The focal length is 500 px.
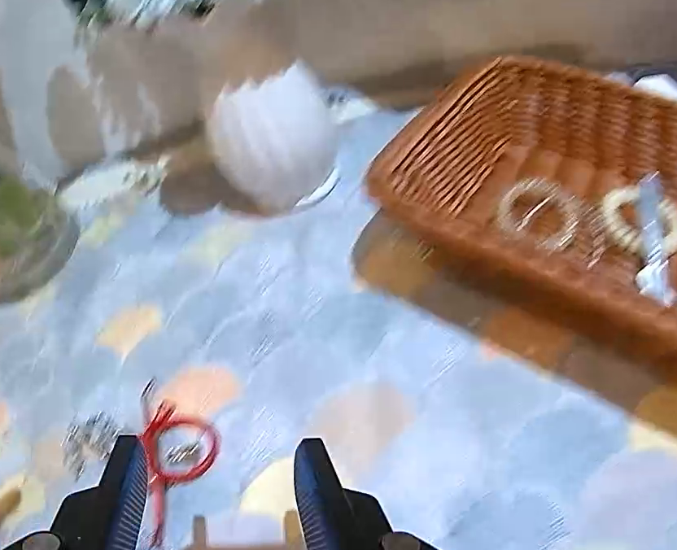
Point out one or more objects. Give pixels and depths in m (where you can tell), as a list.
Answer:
- white ribbed vase (272,141): 0.326 m
- red string bracelet (176,442)
- brown wicker basket (573,124): 0.321 m
- cream coil ring (629,208)
- clear bead bracelet (540,208)
- pale clip (654,250)

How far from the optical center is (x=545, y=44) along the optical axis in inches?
16.29

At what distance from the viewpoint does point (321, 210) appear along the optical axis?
1.222 feet

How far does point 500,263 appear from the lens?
21.6 cm

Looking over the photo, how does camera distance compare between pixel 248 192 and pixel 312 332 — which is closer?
pixel 312 332

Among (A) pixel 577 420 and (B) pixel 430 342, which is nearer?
(A) pixel 577 420

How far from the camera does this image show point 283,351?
0.293 m

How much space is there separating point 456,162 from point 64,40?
0.360 meters

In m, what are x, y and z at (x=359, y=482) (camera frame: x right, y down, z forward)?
(0.013, 0.098, 0.226)

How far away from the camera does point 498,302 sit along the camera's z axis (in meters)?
0.276

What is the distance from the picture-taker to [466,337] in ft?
0.875

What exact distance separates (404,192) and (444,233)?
36 mm

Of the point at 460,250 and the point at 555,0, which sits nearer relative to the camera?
the point at 460,250

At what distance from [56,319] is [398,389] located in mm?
297

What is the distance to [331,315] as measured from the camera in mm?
302

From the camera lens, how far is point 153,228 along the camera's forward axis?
1.384ft

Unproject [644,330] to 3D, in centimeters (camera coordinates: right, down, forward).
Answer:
(12.8, 1.8, 17.7)

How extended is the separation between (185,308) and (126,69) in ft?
0.813
